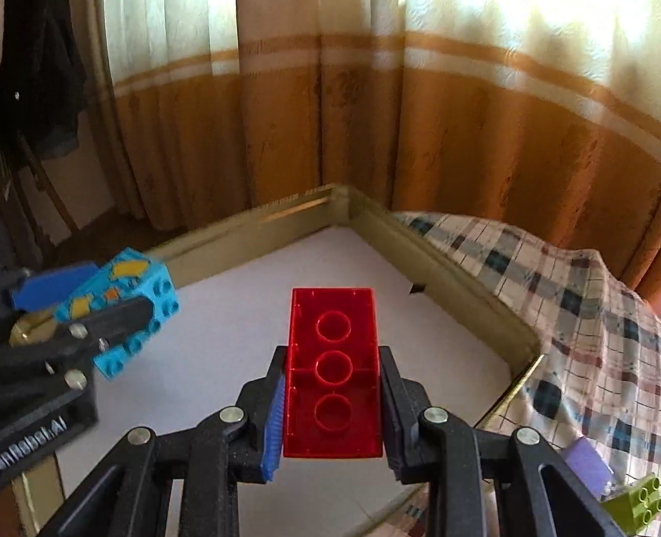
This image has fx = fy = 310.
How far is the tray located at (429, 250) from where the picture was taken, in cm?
Roughly 20.1 centimetres.
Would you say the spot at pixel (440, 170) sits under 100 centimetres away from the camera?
Yes
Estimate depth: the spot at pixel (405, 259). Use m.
It's 0.224 metres away.
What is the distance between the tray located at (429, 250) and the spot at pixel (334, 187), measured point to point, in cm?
roughly 9.2 centimetres
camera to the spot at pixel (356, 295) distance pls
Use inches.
Roughly 4.6 inches.
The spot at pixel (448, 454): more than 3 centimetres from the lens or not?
Yes
